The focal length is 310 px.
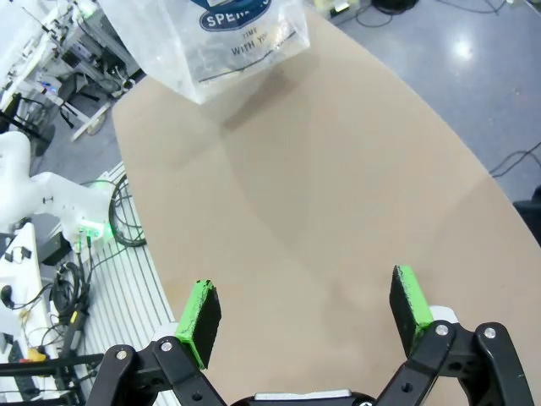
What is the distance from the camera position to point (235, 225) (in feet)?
1.58

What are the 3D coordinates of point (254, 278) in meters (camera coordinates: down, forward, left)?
(0.096, 0.441, 0.016)

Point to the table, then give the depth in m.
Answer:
(338, 194), 0.429 m

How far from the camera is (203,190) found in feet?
1.74

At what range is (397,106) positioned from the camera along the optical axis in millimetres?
433

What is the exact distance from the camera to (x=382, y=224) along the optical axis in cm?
39.2

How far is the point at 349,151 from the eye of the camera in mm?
442

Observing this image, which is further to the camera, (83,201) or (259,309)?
(83,201)

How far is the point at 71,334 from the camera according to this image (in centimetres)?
67.8

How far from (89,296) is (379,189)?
744 millimetres

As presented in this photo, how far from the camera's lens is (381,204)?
400 mm

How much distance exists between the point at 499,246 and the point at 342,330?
23.6cm

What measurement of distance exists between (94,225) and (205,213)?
441 millimetres

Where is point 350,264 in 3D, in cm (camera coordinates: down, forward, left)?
(6.9, 39.4, -11.2)

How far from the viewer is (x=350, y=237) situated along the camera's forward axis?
0.40 meters

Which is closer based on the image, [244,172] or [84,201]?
[244,172]

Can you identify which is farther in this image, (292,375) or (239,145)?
(239,145)

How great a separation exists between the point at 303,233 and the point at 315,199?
0.05 metres
